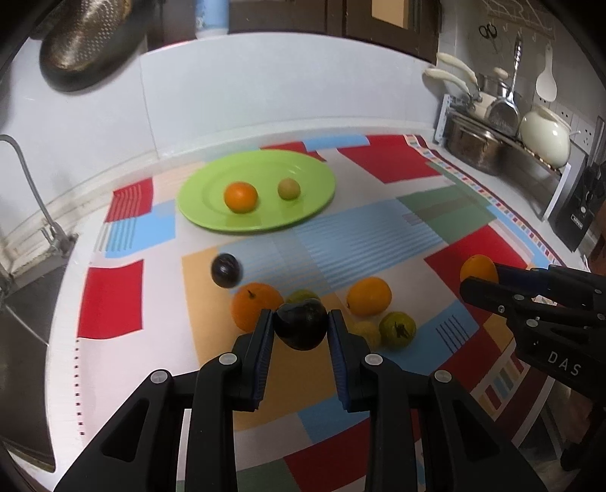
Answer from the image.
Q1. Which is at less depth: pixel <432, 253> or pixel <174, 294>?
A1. Pixel <174, 294>.

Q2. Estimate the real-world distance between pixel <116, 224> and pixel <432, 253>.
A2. It's about 16.7 inches.

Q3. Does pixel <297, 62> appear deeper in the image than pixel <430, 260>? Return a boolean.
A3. true

